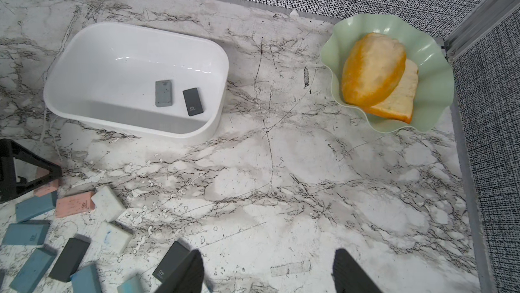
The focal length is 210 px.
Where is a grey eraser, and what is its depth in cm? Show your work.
Location: (163, 84)
Endpoints: (163, 80), (163, 106)
Size in the image = 106 - 80 = 26 px
Physical size ~ 4.7 cm
Distance = focal length * physical size / size in the image = 210 * 4.7 / 26 = 38.0 cm
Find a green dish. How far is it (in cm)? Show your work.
Location: (434, 95)
Endpoints: (333, 32), (442, 111)
Size in the image = sqrt((442 - 333)**2 + (111 - 32)**2) = 135 px
Physical size ~ 21.8 cm
Distance = focal length * physical size / size in the image = 210 * 21.8 / 135 = 33.9 cm
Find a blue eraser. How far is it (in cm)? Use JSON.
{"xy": [84, 279], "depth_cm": 26.8}
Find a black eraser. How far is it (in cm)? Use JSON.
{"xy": [177, 252], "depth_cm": 28.9}
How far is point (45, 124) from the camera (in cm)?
34.7
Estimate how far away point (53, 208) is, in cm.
30.0
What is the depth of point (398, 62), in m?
0.330
